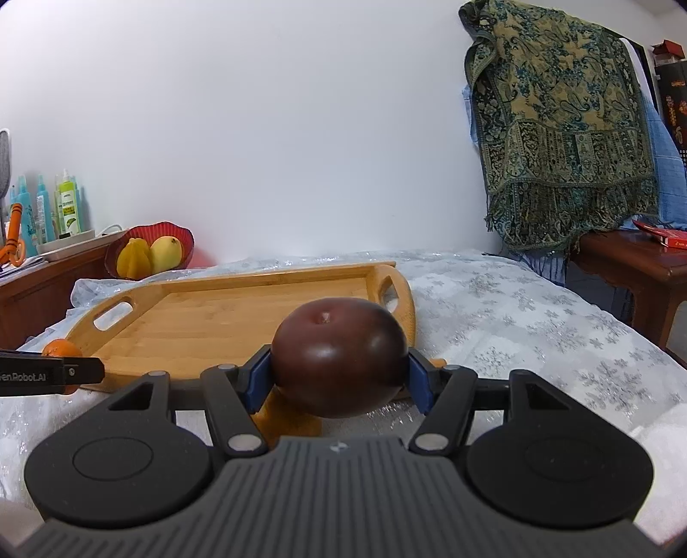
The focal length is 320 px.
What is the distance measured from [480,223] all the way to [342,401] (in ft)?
2.416

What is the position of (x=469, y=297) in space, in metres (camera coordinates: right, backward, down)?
(0.151, -0.355, 0.028)

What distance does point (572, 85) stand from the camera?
53.5 cm

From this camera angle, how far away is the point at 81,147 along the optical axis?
69.2 cm

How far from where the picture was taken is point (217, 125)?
689 mm

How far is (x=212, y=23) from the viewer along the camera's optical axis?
605 millimetres

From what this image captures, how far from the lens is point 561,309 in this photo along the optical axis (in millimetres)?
304

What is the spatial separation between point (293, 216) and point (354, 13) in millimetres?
555

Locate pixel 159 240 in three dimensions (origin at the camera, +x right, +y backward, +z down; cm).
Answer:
(-37.6, -58.9, -7.1)

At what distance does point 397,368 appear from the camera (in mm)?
119

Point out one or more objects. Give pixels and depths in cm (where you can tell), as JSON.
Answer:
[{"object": "white snowflake cover", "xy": [536, 327], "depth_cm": 27.1}, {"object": "dark purple round fruit", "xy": [338, 357], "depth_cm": 11.3}, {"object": "wooden side table", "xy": [636, 275]}, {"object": "patterned cloth", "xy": [558, 137], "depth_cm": 56.7}]

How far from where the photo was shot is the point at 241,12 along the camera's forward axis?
1.963 ft

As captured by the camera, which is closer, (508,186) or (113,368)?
(113,368)

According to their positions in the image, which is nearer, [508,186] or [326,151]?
[508,186]

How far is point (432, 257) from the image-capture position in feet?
1.897

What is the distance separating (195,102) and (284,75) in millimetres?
239

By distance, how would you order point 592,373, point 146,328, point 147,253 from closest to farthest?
1. point 592,373
2. point 146,328
3. point 147,253

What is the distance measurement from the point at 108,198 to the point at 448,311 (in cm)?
93.4
